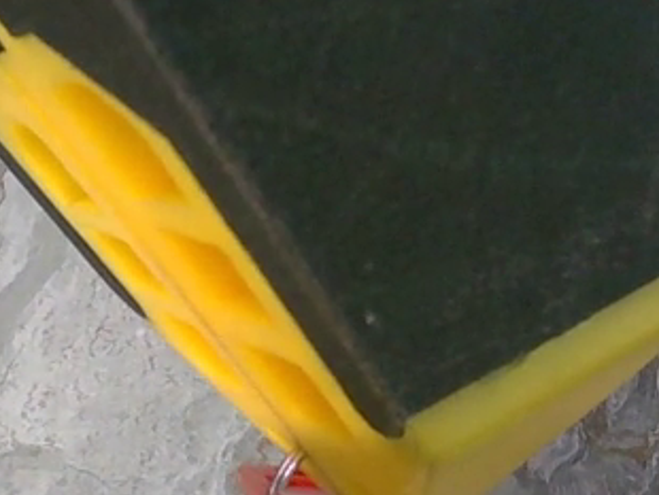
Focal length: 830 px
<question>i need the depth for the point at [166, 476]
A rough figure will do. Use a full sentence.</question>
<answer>The point at [166, 476] has a depth from the camera of 24 cm.</answer>
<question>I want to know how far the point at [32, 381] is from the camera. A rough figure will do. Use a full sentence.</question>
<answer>Along the camera's viewing axis, the point at [32, 381] is 25 cm out.</answer>
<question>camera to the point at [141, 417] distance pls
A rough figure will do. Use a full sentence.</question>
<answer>The z-distance from the camera to the point at [141, 417] is 25 cm.</answer>
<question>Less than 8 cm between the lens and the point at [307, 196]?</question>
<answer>Yep.</answer>
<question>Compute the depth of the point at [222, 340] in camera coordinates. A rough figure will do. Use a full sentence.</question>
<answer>The distance from the camera to the point at [222, 340] is 7 cm.</answer>
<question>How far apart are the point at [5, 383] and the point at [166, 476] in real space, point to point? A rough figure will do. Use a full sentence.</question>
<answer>In the real scene, the point at [5, 383] and the point at [166, 476] are separated by 6 cm, point to point.</answer>
